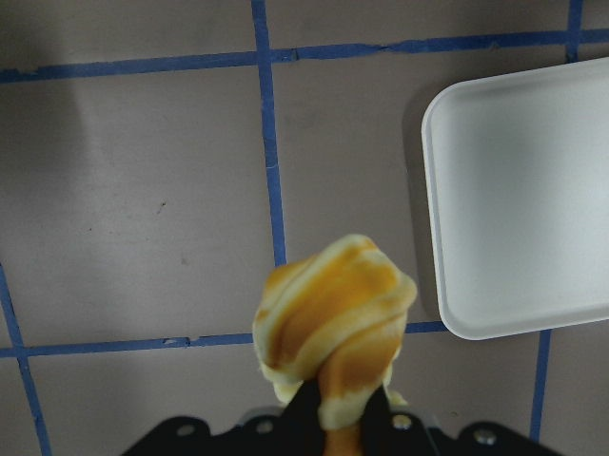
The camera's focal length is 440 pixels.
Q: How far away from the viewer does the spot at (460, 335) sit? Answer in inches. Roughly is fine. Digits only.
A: 16
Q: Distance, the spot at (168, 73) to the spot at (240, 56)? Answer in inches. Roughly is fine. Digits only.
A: 2
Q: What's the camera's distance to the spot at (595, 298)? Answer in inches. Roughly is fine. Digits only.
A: 16
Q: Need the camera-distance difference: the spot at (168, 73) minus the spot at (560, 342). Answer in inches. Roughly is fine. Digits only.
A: -3
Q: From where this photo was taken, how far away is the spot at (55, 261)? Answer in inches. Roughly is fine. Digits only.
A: 15
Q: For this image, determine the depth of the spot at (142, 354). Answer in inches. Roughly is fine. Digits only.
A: 16
